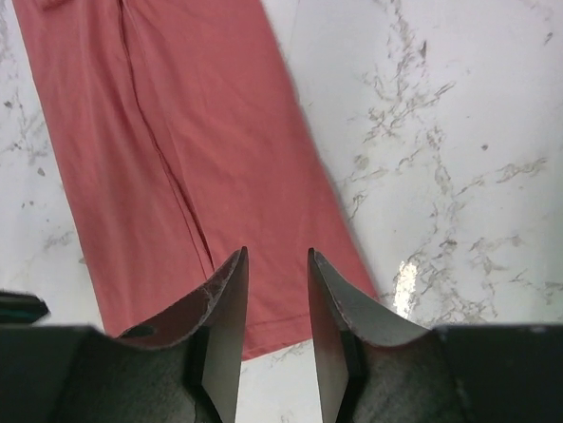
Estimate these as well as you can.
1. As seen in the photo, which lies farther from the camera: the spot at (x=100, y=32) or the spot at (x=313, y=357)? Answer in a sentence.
The spot at (x=100, y=32), it's more distant.
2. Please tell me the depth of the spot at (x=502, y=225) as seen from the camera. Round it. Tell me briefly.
Around 29 cm.
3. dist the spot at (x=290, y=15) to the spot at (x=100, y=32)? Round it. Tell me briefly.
Close to 20 cm.
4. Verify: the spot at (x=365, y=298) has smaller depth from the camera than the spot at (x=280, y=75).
yes
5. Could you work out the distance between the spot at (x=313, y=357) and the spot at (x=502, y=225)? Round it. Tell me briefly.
About 19 cm.
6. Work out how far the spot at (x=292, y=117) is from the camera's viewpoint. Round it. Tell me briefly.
About 32 cm from the camera.
